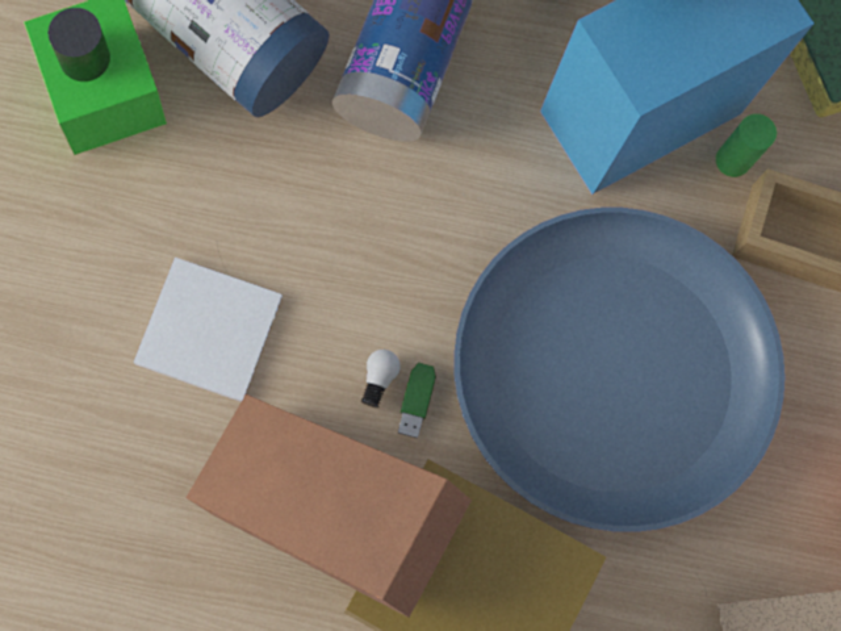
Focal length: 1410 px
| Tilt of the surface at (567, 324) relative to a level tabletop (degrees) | 0 |
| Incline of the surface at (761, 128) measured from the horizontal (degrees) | 0 |
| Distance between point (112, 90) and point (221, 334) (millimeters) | 156 |
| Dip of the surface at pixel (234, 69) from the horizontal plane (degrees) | 53 |
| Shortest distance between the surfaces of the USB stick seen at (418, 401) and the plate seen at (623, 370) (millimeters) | 14 |
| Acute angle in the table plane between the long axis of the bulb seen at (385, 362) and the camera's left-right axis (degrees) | 71 |
